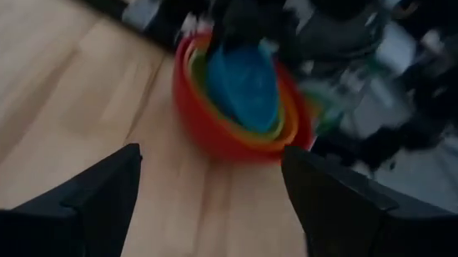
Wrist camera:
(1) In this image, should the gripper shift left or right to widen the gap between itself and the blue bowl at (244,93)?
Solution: left
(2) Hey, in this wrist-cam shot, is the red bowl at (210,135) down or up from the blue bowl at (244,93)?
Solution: down
